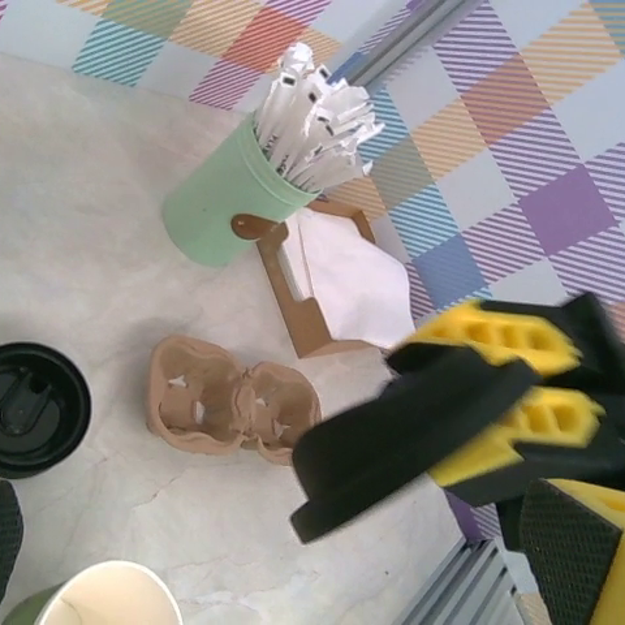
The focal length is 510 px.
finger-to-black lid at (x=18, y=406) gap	31.8 cm
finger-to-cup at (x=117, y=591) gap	27.2 cm
